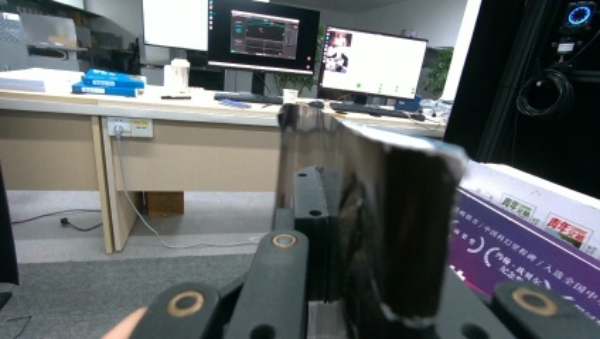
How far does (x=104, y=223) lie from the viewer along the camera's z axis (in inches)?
55.73

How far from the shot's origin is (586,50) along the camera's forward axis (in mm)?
1053

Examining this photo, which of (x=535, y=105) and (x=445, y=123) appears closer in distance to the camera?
(x=535, y=105)

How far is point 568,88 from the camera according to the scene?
105.9cm

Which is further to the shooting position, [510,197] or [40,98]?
[40,98]

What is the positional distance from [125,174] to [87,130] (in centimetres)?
23.8

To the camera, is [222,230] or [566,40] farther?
[222,230]

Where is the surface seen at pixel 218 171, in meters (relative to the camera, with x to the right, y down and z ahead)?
(-0.382, 0.007, 1.456)

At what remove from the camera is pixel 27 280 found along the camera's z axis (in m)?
1.248

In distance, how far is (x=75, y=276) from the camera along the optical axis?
4.269ft

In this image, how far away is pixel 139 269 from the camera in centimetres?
139.2

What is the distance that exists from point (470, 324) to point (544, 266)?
17.6 cm

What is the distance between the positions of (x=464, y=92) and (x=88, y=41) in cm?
459.7

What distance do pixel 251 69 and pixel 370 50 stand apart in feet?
2.253

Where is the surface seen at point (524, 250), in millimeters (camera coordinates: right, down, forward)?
(142, 51, 192)

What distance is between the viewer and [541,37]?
44.34 inches

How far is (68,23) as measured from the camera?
3823mm
